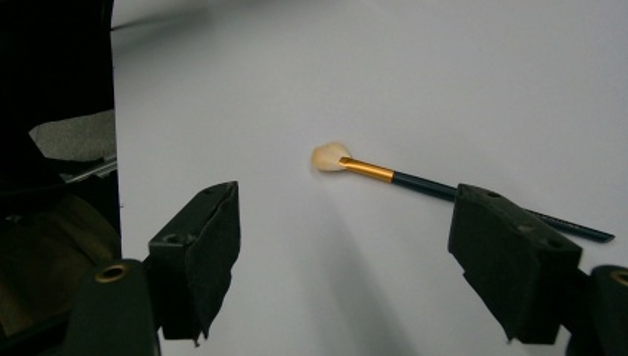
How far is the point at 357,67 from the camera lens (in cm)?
26.4

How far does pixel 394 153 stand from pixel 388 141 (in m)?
0.01

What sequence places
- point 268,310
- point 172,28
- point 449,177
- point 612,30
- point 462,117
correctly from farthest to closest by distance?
point 172,28 > point 612,30 > point 462,117 > point 449,177 > point 268,310

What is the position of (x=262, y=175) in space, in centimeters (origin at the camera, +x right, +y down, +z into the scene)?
(-3.4, -0.2, 21.7)

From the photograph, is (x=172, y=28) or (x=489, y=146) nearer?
(x=489, y=146)

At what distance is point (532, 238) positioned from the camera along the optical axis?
6.9 cm

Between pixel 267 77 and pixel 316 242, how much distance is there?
0.540ft

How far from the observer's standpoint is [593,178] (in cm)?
17.0

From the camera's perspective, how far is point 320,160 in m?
0.20

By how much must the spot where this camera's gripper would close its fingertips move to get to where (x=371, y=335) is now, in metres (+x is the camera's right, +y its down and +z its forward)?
(0.018, 0.064, 0.035)

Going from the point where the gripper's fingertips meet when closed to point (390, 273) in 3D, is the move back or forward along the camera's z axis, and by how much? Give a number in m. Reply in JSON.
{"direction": "forward", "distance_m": 0.050}

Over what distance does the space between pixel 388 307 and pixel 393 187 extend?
0.226 feet

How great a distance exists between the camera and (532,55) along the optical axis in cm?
23.4

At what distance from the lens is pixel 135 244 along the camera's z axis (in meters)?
0.20

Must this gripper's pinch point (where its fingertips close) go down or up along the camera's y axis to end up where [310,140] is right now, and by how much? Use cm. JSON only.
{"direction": "up", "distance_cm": 3.6}

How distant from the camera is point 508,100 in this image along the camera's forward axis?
21.3 centimetres

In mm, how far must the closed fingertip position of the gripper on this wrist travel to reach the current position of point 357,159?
101

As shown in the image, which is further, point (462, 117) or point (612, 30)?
point (612, 30)

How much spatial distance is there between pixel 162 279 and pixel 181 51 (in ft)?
1.08

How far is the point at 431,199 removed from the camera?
182 millimetres

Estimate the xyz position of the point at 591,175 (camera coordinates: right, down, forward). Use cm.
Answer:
(15.0, -0.2, 17.1)

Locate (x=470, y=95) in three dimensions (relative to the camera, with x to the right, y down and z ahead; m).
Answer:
(0.109, -0.058, 0.222)

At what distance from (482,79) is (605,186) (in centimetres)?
10.2

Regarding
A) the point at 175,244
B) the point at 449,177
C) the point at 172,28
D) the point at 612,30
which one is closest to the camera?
the point at 175,244

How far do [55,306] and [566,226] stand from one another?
34.6 centimetres

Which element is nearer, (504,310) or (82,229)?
(504,310)

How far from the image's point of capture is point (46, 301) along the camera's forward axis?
0.25 m
